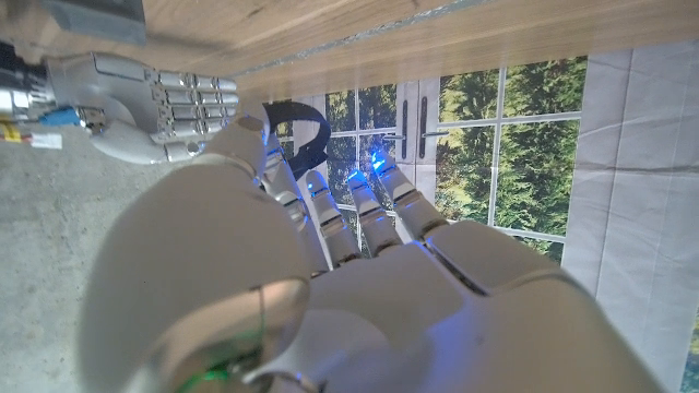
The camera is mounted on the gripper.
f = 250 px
The estimated depth of the strap @ x=299, y=129 from the camera is 31.5 in.
From the point at x=623, y=144 to the strap @ x=299, y=129 it is 28.6 in.
In camera coordinates, the point at x=428, y=99 has a depth of 21.2 in.
The estimated distance from the point at x=66, y=38 to the point at x=69, y=287 is 22.9 in.
